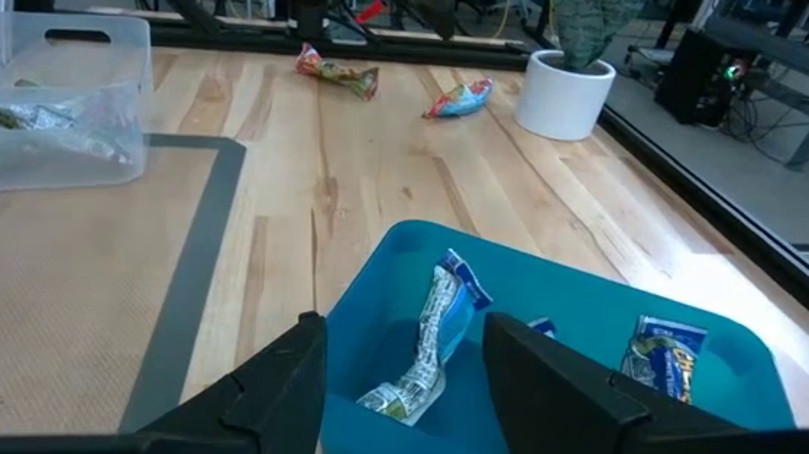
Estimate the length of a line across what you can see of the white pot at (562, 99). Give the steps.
Real size: about 8.9 cm
Opposite edges: (522, 85), (600, 106)
Size in the image = sqrt((600 - 522)^2 + (106 - 85)^2) = 81 px
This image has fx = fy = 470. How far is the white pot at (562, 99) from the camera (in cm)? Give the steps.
Distance from the camera = focal length * real size / size in the image = 470 * 8.9 / 81 = 51.6 cm
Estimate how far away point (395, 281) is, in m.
0.270
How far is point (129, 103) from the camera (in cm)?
34.1
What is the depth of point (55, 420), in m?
0.220
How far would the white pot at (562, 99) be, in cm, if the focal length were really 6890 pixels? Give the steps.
Distance from the camera = focal length * real size / size in the image = 6890 * 8.9 / 81 = 757.0 cm
